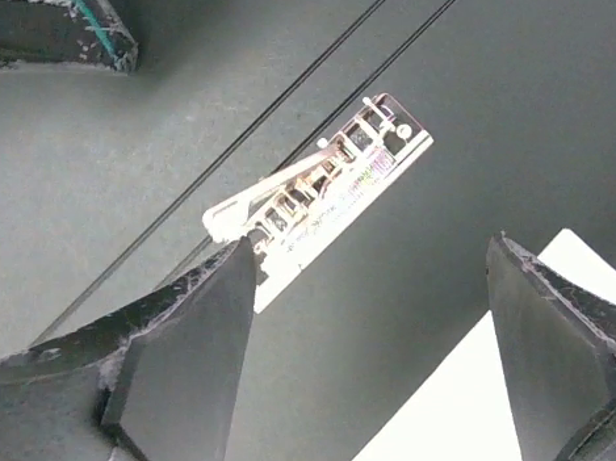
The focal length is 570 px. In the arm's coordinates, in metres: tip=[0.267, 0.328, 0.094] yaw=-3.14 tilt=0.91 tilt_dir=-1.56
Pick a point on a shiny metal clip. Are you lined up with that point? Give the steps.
Shiny metal clip: at (322, 185)
Spot straight below the gripper: (374, 234)
Offset right in the picture ~ -0.021 m
Offset up in the picture ~ 0.019 m
Picture right, in the arm's axes = (cos(yaw), sin(yaw)) = (cos(-3.14), sin(-3.14)) = (-1.000, -0.002)
Picture up, in the arm's axes = (-sin(yaw), cos(yaw)) = (0.002, -1.000)
Move = offset right * picture right + offset up * picture up = -0.021 * (-1.000, -0.002) + 0.019 * (0.002, -1.000) = (0.021, -0.019) m
Goal = tip + move = (0.267, 0.328) + (0.021, -0.019) = (0.288, 0.309) m
Length of the move = sqrt(0.021**2 + (-0.019)**2) = 0.028 m
Lined up (within 0.02 m)? 0.028 >= 0.02, so no
